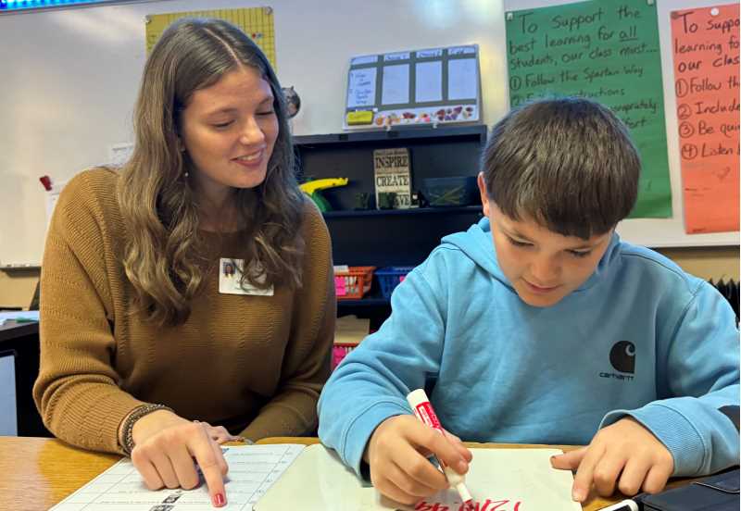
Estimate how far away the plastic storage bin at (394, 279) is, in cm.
238.3
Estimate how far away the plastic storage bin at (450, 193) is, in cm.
232.0
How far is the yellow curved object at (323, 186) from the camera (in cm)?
253.1
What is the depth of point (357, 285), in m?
2.383
